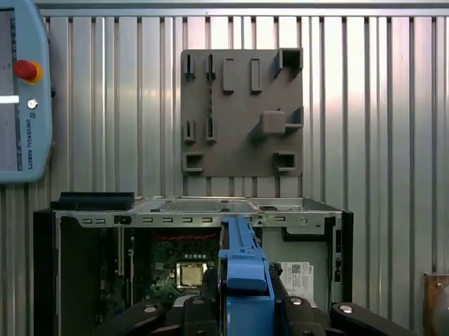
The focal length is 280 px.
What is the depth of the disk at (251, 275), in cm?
14.0
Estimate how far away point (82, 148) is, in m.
0.477
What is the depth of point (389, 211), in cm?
48.3
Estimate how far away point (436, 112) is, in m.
0.483
